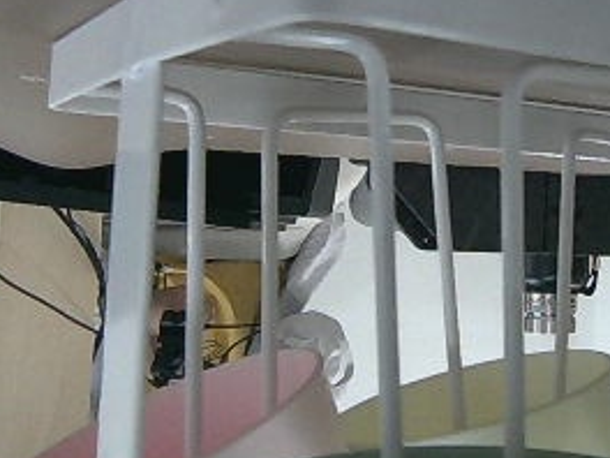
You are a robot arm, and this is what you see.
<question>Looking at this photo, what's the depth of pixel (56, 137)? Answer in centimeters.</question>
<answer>Depth: 43.3 cm.</answer>
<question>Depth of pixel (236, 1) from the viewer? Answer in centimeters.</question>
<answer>About 14.8 cm from the camera.</answer>
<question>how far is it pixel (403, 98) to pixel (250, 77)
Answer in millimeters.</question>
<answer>About 43 mm, straight-line.</answer>
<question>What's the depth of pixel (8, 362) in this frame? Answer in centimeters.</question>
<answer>110.6 cm or so.</answer>
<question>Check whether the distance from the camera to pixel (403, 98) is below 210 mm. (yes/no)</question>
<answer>No</answer>
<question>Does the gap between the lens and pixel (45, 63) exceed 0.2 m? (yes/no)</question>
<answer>Yes</answer>
